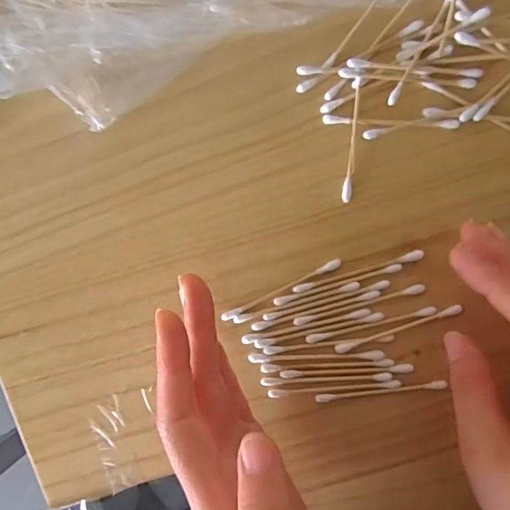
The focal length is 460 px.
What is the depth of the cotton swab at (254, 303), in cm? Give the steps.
Endpoints: (223, 321), (340, 264)
Physical size: about 7.3 cm
Size in the image = sqrt((340 - 223)^2 + (321 - 264)^2) = 130 px
Depth = focal length * physical size / size in the image = 460 * 7.3 / 130 = 25.8 cm
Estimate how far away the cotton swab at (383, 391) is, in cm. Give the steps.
Endpoints: (315, 400), (447, 384)
Physical size: about 7.3 cm
Size in the image = sqrt((447 - 315)^2 + (400 - 384)^2) = 133 px
Depth = focal length * physical size / size in the image = 460 * 7.3 / 133 = 25.2 cm
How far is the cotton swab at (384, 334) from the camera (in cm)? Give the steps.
Endpoints: (335, 351), (462, 307)
Physical size: about 7.3 cm
Size in the image = sqrt((462 - 335)^2 + (351 - 307)^2) = 134 px
Depth = focal length * physical size / size in the image = 460 * 7.3 / 134 = 25.1 cm
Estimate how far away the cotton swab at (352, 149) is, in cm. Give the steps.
Endpoints: (358, 80), (345, 203)
Physical size: about 6.7 cm
Size in the image = sqrt((358 - 345)^2 + (203 - 80)^2) = 124 px
Depth = focal length * physical size / size in the image = 460 * 6.7 / 124 = 24.9 cm
